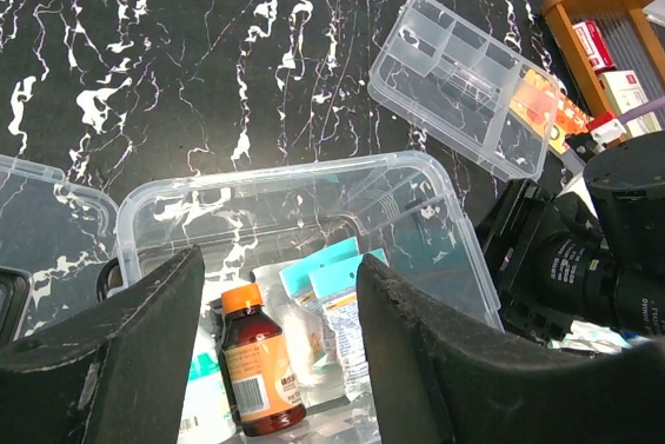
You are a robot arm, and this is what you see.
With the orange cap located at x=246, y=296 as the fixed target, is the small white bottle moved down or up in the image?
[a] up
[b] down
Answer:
a
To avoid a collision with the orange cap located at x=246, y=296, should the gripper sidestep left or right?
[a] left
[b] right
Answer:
b
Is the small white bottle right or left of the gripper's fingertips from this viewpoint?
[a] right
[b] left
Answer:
b
